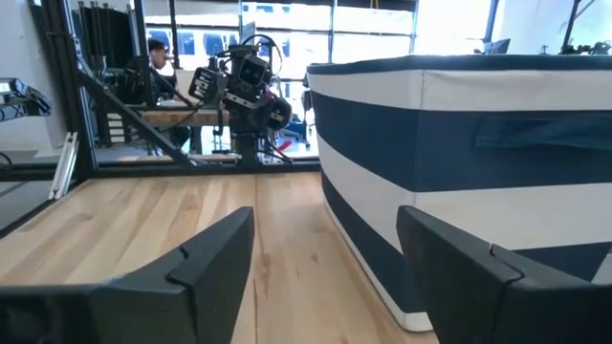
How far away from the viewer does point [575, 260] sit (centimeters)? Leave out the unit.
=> 31.4
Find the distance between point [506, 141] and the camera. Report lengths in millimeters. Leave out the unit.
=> 238
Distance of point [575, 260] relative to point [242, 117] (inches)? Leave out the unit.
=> 20.5
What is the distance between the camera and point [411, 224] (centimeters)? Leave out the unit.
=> 9.5
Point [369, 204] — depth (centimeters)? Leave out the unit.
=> 32.2
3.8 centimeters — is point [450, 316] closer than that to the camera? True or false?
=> false
